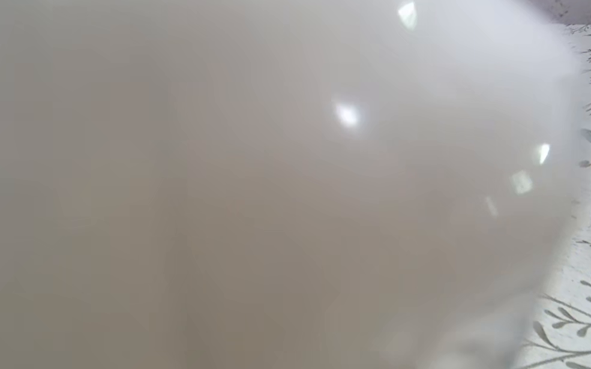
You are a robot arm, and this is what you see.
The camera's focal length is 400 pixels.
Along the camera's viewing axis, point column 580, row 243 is 21.0 centimeters out.
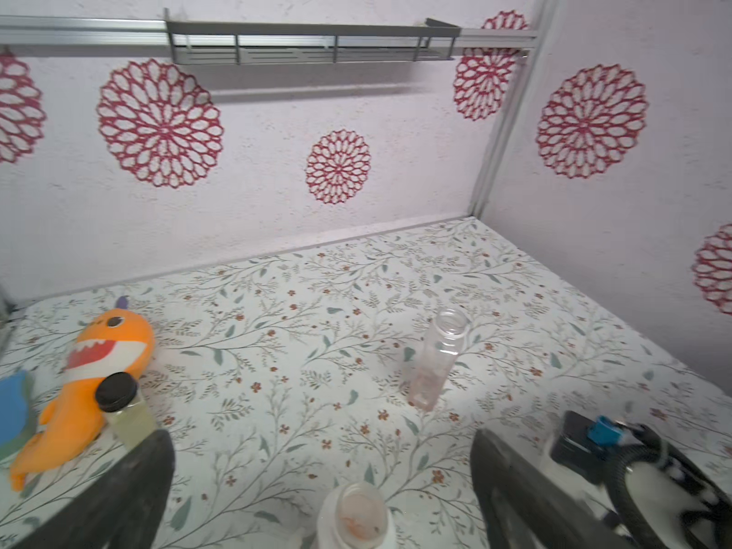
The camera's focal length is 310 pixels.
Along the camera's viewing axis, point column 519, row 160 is 81.5 centimeters out.
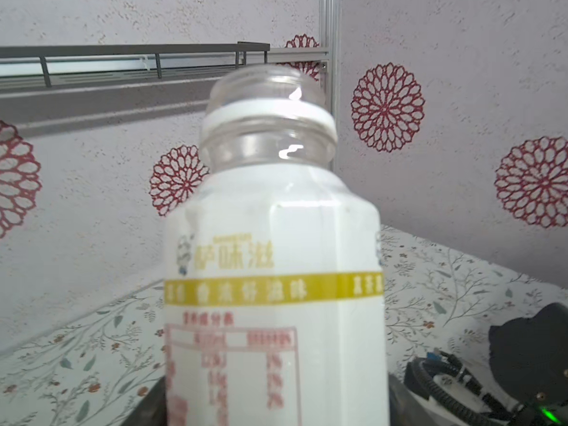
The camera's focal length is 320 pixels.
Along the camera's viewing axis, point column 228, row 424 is 6.2 centimeters out.
